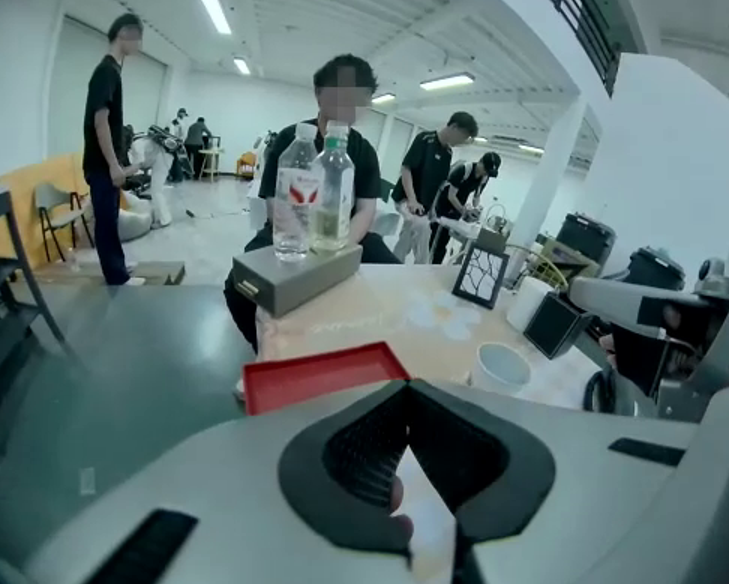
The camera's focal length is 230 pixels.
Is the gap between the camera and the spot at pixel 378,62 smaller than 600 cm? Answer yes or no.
Yes
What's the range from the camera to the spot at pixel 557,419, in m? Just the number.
0.055
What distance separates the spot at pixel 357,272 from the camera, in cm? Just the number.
53.8
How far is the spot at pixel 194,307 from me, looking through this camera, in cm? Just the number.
124.2
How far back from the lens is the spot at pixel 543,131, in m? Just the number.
3.085
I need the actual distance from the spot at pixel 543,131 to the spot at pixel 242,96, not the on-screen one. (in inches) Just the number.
258.1
